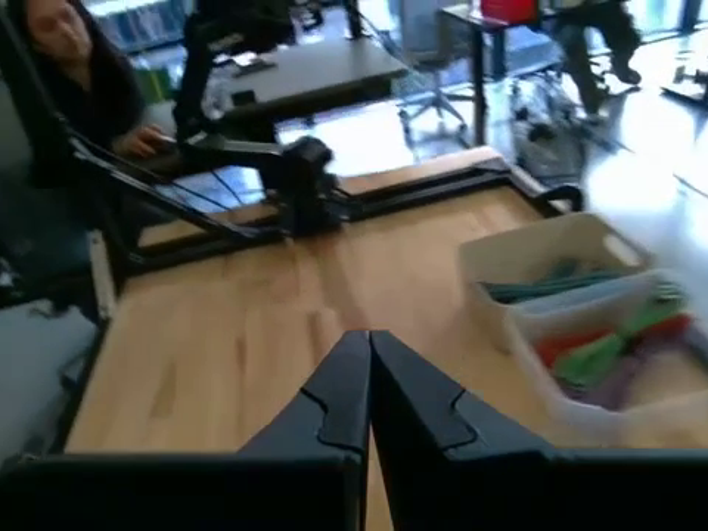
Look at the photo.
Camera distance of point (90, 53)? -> around 1406 mm
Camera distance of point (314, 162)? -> around 795 mm
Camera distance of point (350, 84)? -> around 1134 mm
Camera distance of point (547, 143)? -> around 2575 mm
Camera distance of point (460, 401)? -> around 71 mm
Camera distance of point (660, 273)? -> around 525 mm
